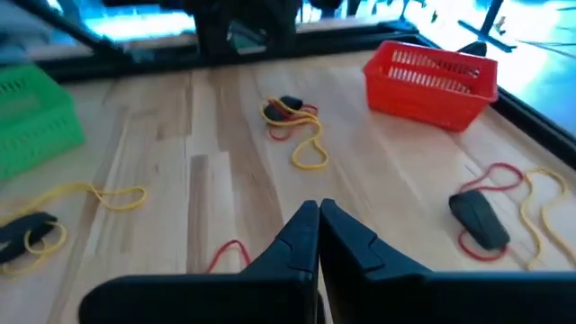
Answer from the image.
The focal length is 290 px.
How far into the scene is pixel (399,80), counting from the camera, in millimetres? 348 mm
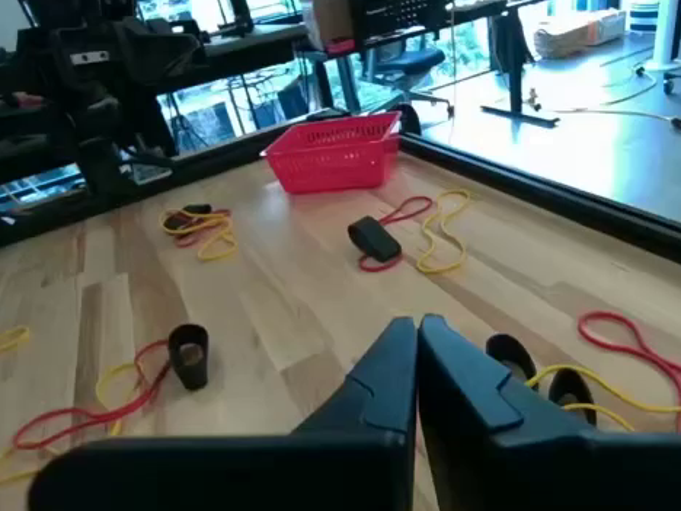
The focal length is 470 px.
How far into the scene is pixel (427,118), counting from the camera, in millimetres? 3529 mm
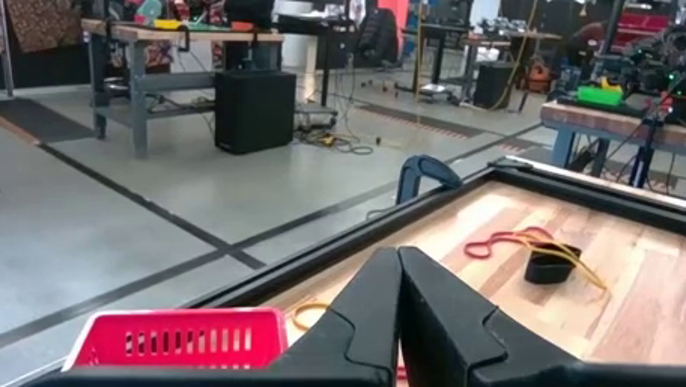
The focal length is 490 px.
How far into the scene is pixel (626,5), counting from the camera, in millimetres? 2487 mm
